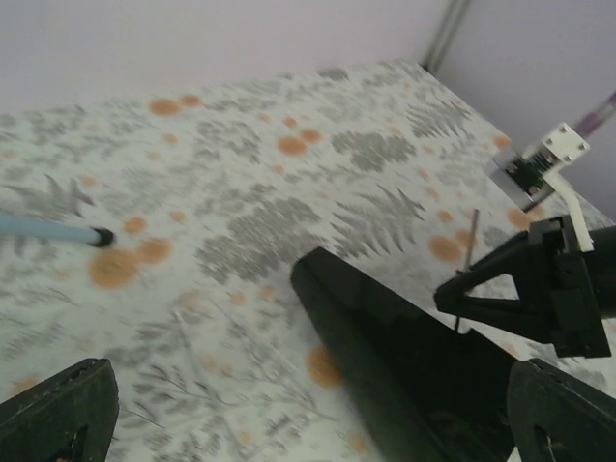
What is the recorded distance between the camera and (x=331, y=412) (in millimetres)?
349

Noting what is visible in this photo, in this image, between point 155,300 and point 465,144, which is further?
point 465,144

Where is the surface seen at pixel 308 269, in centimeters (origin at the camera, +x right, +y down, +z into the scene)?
(0.0, 3.2, 34.9)

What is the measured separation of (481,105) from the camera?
78.8 centimetres

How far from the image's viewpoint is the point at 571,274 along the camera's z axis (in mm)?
236

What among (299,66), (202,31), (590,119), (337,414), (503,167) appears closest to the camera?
(590,119)

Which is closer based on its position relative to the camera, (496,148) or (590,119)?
(590,119)

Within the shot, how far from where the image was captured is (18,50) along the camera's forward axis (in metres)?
0.452

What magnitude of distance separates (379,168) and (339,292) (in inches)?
11.39

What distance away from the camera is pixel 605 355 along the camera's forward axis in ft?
0.761

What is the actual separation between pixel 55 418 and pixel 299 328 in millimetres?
327

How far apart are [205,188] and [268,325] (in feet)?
0.606

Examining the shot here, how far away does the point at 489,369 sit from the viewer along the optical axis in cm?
28.3

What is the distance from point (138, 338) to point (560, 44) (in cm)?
72.2

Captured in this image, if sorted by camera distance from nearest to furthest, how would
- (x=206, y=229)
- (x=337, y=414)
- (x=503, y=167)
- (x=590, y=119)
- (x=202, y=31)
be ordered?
(x=590, y=119) → (x=503, y=167) → (x=337, y=414) → (x=206, y=229) → (x=202, y=31)

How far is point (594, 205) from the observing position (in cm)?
66.6

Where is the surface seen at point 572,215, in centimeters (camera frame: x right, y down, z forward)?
(16.0, -1.0, 25.3)

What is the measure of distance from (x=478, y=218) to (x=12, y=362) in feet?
1.708

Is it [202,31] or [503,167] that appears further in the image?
[202,31]

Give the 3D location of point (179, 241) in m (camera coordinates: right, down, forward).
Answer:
(-0.132, 0.010, 0.430)

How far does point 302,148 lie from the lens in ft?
1.861

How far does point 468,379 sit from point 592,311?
87 millimetres

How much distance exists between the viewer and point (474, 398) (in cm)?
26.9
